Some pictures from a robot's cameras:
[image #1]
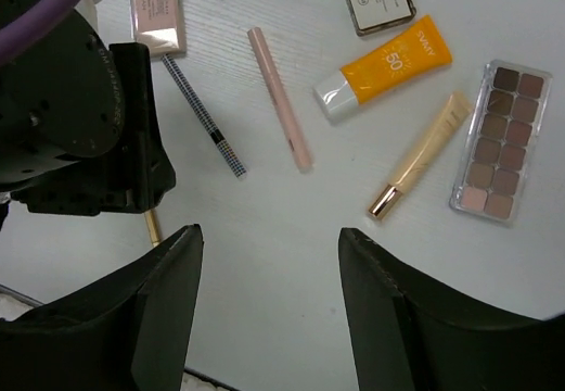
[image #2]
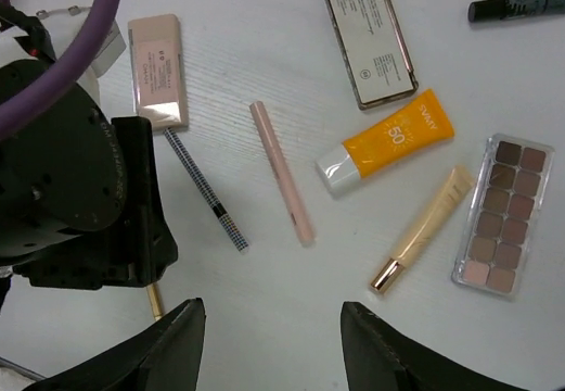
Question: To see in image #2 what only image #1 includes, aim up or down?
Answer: Down.

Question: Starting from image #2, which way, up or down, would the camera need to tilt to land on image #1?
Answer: Down.

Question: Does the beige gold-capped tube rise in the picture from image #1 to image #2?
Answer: No.

